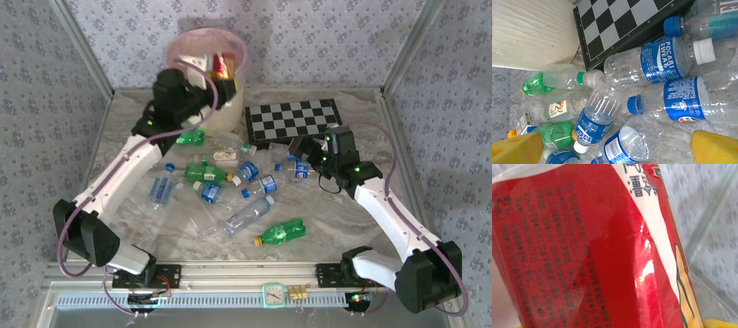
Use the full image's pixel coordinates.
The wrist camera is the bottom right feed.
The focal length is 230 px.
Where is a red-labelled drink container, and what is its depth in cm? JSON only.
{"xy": [593, 271], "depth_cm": 5.6}
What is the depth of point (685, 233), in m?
0.834
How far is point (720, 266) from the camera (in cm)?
81.9
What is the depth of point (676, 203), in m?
0.692
